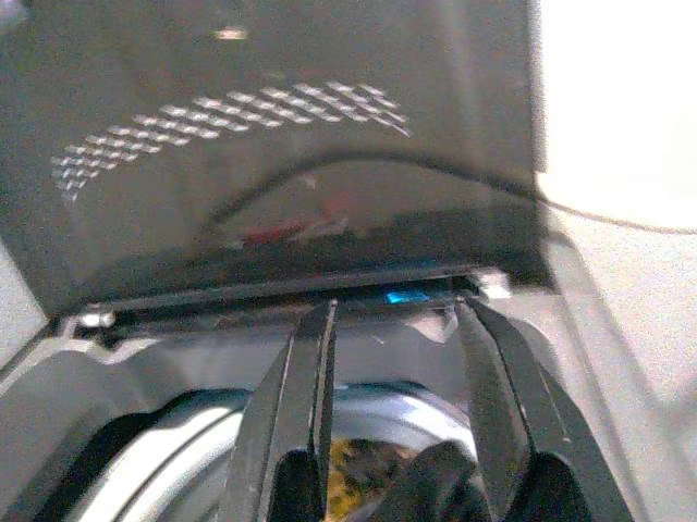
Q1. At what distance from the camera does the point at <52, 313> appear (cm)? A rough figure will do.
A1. 41 centimetres

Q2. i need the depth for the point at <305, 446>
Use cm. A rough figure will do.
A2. 7 centimetres

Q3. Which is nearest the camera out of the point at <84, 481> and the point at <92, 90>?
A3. The point at <92, 90>

